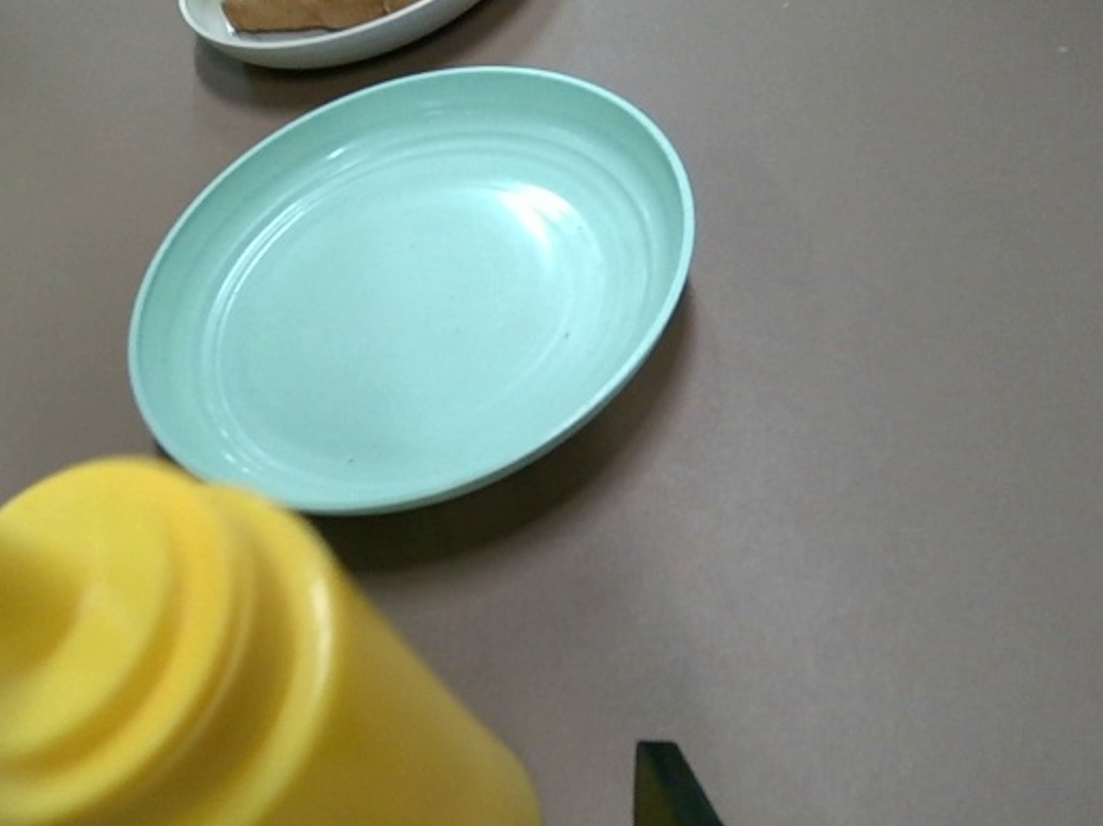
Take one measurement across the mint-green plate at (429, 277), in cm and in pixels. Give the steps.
Actual size ≈ 19.3 cm
Edge pixels: (148, 423), (677, 158)
Size in the image = √((677 − 148)² + (423 − 158)²) = 592 px
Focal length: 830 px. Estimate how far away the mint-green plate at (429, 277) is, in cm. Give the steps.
Depth = focal length × actual size / size in the image = 830 × 19.3 / 592 = 27.1 cm
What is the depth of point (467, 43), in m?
0.38
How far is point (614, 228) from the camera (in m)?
0.28
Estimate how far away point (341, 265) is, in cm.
31.6
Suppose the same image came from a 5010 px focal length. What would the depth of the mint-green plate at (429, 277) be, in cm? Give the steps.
Depth = focal length × actual size / size in the image = 5010 × 19.3 / 592 = 163.3 cm
